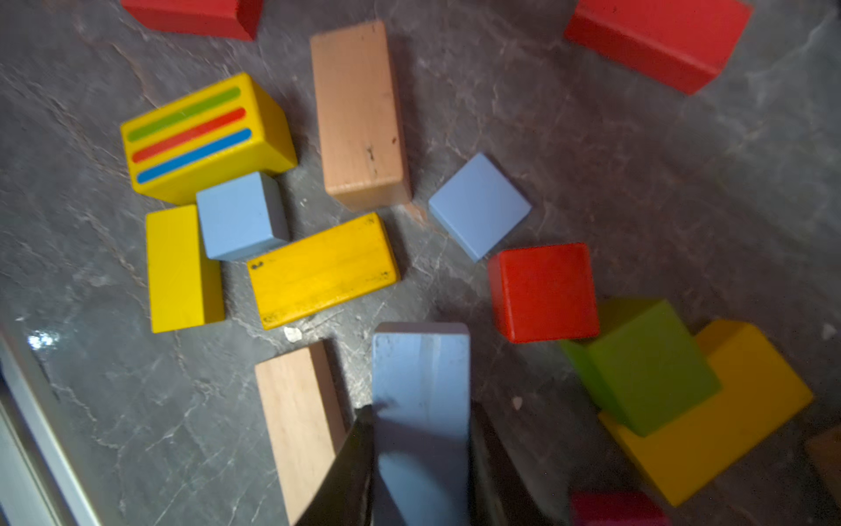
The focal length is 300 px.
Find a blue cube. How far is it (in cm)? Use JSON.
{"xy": [477, 205], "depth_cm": 11.7}
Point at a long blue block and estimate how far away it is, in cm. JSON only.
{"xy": [422, 353], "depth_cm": 8.3}
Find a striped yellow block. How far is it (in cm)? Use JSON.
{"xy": [217, 136], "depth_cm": 11.5}
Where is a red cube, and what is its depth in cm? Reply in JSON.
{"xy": [541, 278], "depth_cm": 9.8}
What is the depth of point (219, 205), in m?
0.127
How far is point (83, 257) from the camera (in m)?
0.148
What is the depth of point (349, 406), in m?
0.130
